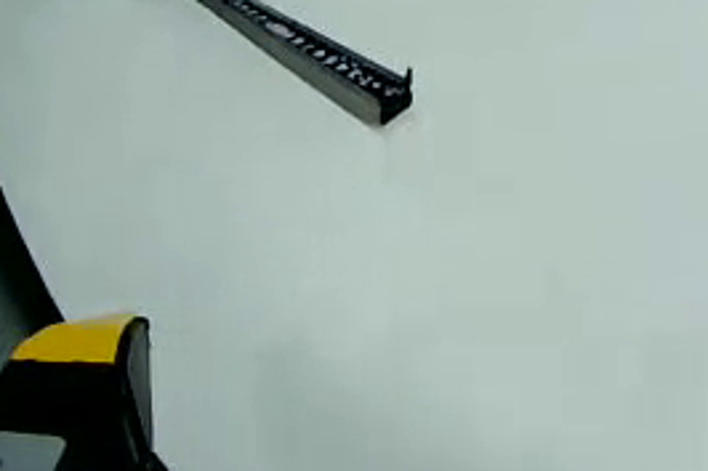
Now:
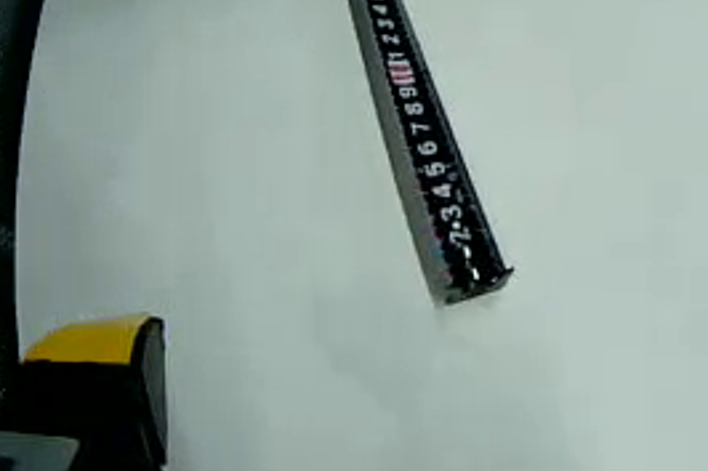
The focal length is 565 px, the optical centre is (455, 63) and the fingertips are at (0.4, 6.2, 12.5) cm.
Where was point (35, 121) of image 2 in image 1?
[3, 174]
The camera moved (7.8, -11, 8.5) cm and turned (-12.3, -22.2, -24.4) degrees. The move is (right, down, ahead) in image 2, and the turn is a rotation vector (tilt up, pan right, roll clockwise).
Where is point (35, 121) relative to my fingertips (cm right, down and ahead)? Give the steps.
Match in image 1: (3, 174)
Lens distortion: significant, but it mostly cancels in the depth
Without the rotation = (3, 174) rotated by (12.3, 22.2, 24.4) degrees = (300, -76)
Parallax in x = 300 - 35 = 265 px
Pixels from centre = 300 - 455 = -155 px
Depth = (focal length * move right - pixels from centre * move ahead) / parallax = (565 * 7.8 - (-155) * 8.5) / 265 = (4407 - (-1317.5)) / 265 = 5724.5 / 265 = 21.6 cm
Right of the camera ~ -20.2 cm
Down from the camera ~ 2.8 cm
From the fingertips = (right, down, depth) - fingertips = (-20.2, 2.8, 21.6) - (0.4, 6.2, 12.5) = (-20.6, -3.4, 9.1) cm
Between the fingers? no
